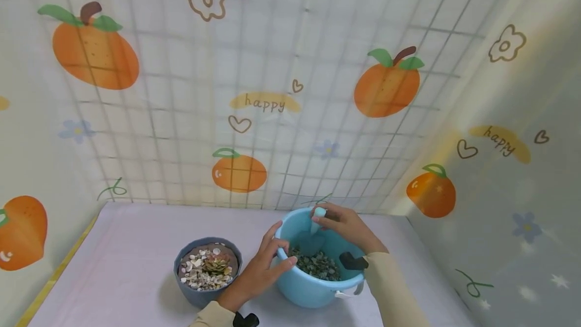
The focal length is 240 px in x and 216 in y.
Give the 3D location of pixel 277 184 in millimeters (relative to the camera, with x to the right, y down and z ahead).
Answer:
(-41, 71, 729)

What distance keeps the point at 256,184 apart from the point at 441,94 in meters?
0.537

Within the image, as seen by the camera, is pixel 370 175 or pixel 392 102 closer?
pixel 392 102

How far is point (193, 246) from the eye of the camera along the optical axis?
1.773 feet

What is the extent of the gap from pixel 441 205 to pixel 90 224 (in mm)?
1019

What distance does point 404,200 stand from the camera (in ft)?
2.777

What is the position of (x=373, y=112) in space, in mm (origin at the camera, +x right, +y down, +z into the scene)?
(197, -133, 592)

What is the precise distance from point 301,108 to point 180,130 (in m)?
0.308

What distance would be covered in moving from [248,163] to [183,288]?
1.164 feet

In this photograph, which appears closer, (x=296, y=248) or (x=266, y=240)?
(x=266, y=240)

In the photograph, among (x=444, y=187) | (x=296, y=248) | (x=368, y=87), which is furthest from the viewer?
(x=444, y=187)

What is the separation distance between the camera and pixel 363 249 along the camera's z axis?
48.0 centimetres

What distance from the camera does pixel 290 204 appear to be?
0.803 metres

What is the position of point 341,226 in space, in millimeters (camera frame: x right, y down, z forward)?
(107, 149, 525)

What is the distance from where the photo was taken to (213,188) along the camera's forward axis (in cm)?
72.9

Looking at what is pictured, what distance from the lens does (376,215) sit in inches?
35.97

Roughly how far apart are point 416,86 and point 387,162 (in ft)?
0.792

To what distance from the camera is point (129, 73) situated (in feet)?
1.582

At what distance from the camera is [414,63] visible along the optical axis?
0.534m

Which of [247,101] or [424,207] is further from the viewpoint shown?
[424,207]

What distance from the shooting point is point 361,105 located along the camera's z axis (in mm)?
574

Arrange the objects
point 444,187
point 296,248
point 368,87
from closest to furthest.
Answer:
point 368,87 < point 296,248 < point 444,187

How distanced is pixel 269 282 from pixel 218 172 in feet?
1.205
